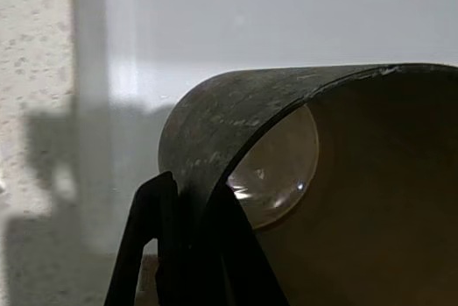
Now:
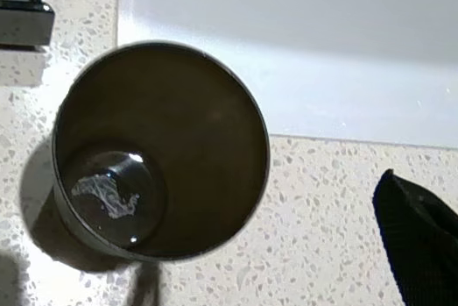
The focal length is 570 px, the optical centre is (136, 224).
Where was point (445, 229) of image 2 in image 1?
on the gripper
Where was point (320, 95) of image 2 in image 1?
hidden
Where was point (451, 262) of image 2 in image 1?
on the gripper
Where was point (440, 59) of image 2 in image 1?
out of view
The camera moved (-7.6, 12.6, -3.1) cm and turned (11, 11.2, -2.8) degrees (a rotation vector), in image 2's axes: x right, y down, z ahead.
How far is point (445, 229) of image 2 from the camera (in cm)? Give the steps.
Match in image 1: it moves with the camera, so can't triangulate
Estimated depth ≈ 11.3 cm
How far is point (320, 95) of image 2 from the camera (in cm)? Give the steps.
Match in image 1: hidden, so can't triangulate
Estimated depth ≈ 50.3 cm
